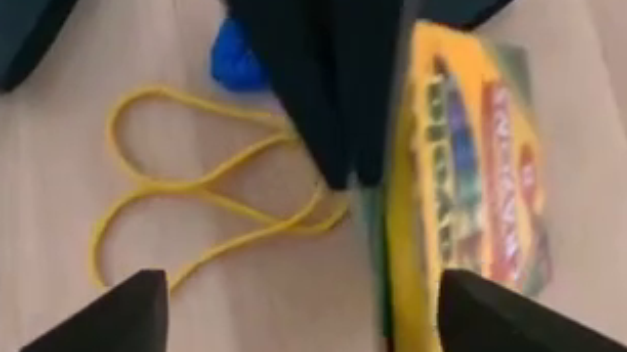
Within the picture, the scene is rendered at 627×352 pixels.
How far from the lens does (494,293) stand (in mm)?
97

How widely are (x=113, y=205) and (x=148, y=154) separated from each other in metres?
0.019

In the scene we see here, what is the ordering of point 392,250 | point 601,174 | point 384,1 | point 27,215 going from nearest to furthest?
1. point 384,1
2. point 392,250
3. point 27,215
4. point 601,174

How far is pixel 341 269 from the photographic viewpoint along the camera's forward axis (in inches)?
7.88

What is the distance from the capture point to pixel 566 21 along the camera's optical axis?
9.32 inches

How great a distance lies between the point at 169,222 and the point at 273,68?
4.00 inches

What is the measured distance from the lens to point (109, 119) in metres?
0.194

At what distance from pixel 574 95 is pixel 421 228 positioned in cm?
13.9

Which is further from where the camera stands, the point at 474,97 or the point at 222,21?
the point at 222,21

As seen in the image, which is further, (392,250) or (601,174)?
(601,174)

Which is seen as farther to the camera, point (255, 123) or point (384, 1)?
point (255, 123)

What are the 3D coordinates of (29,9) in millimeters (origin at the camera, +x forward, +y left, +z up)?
(184, 81, 48)

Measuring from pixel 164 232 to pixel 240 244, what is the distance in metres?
0.023

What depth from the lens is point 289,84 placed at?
103 millimetres

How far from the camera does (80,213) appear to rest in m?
0.187

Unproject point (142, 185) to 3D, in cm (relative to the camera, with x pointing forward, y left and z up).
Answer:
(19.3, 5.1, -0.3)

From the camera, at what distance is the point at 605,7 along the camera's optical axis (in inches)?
9.51

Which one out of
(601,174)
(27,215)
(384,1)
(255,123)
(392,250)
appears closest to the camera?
(384,1)

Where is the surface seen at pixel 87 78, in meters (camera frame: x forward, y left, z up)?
(0.197, 0.069, 0.030)

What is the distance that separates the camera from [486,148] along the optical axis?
0.131 m

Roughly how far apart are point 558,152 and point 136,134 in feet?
0.445

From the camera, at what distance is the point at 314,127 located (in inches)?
4.17

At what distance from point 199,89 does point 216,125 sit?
0.013m
